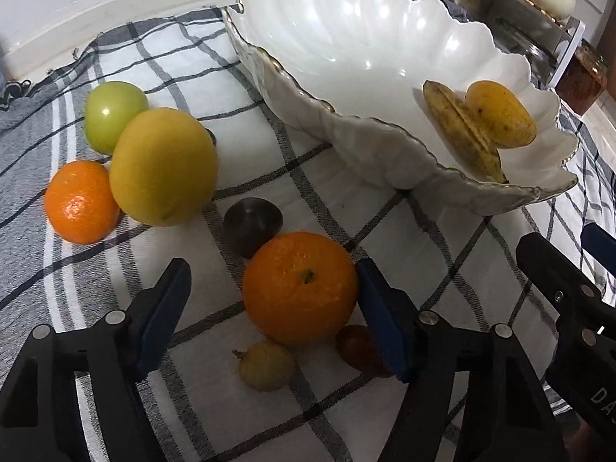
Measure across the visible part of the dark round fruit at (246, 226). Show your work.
Physical size: about 2.8 cm
Edges: (228, 244), (272, 203)
Size in pixels = sqrt((272 - 228)^2 + (244 - 203)^2) = 60 px
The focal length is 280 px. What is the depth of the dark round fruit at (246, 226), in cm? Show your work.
Depth = focal length * physical size / size in pixels = 280 * 2.8 / 60 = 13.1 cm
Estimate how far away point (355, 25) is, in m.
0.24
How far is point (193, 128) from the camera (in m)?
0.12
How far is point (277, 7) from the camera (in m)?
0.21
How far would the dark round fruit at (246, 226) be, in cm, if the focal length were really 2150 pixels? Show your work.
Depth = focal length * physical size / size in pixels = 2150 * 2.8 / 60 = 100.3 cm
